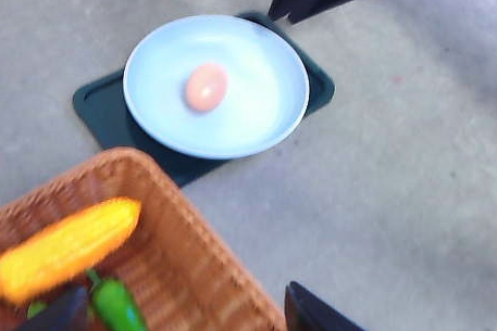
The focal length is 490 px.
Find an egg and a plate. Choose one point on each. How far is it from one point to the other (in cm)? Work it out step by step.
Egg: at (207, 84), depth ≈ 55.0 cm
Plate: at (262, 107), depth ≈ 56.9 cm
Difference across the image ≈ 6.9 cm
Depth difference = 56.9 − 55.0 = 1.9 cm
Straight-line distance = √(difference across the image² + depth difference²) = √(6.9² + 1.9²) = 7.2 cm
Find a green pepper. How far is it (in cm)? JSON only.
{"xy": [115, 306], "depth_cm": 40.0}
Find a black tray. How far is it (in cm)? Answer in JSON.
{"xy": [98, 100], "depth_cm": 56.4}
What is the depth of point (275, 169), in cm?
53.2
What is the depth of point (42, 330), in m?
0.100
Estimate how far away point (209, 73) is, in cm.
55.7
